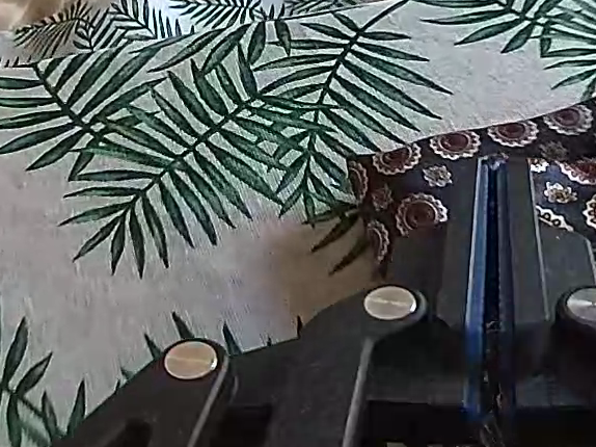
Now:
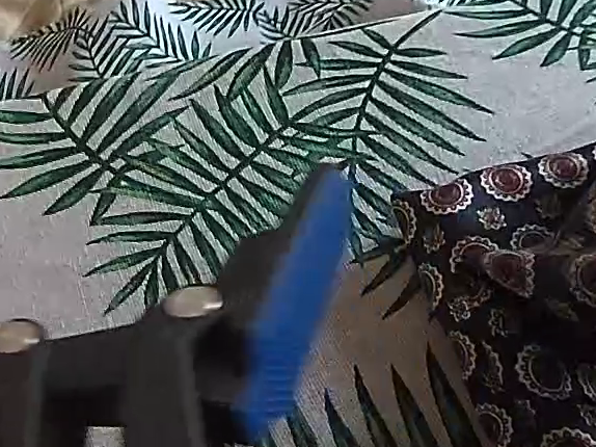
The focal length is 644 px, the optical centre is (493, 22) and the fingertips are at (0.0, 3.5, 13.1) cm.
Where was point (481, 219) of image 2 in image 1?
[428, 177]
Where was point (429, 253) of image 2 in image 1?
[377, 210]
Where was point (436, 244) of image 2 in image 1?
[384, 203]
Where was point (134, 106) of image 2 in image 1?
[116, 76]
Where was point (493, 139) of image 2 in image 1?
[448, 117]
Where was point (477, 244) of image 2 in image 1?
[421, 203]
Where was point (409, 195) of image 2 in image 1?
[362, 157]
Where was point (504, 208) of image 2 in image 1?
[450, 166]
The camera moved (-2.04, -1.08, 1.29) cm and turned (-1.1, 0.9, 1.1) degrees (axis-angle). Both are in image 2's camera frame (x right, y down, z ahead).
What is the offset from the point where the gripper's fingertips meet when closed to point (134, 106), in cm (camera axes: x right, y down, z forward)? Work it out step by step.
In image 1: (116, 76)
Lens distortion: significant, but it mostly cancels in the depth
With the camera's turn undone = (116, 76) rotated by (1.1, -0.9, -1.1) degrees = (104, 71)
Parallax in y = 71 - 106 = -35 px
Pixels from centre = 71 - 22 = 49 px
Depth = (focal length * move down - pixels from centre * move ahead) / parallax = (644 * (-1.08) - 49 * 1.29) / (-35) = (-695.52 - 63.21) / (-35) = -758.73 / (-35) = 21.7 cm
Right of the camera ~ -13.7 cm
Down from the camera ~ 3.2 cm
From the fingertips = (right, down, depth) - fingertips = (-13.7, 3.2, 21.7) - (0.0, 3.5, 13.1) = (-13.7, -0.3, 8.6) cm
Would the fingertips close on that exact spot? no
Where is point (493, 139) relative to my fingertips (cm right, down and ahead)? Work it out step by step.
In image 1: (448, 117)
Lens distortion: small
With the camera's turn undone = (448, 117) rotated by (1.1, -0.9, -1.1) degrees = (440, 105)
Parallax in x = 440 - 493 = -53 px
Pixels from centre = 440 - 493 = -53 px
Depth = (focal length * move right - pixels from centre * move ahead) / parallax = (644 * (-2.04) - (-53) * 1.29) / (-53) = (-1313.76 - (-68.37)) / (-53) = -1245.39 / (-53) = 23.5 cm
Right of the camera = (x - centre x) * depth / focal length = (493 - 493) * 23.5 / 644 = 0.0 cm
Down from the camera = (y - centre y) * depth / focal length = (139 - 22) * 23.5 / 644 = 4.3 cm
From the fingertips = (right, down, depth) - fingertips = (0.0, 4.3, 23.5) - (0.0, 3.5, 13.1) = (0.0, 0.8, 10.4) cm
Would the fingertips close on that exact spot? no
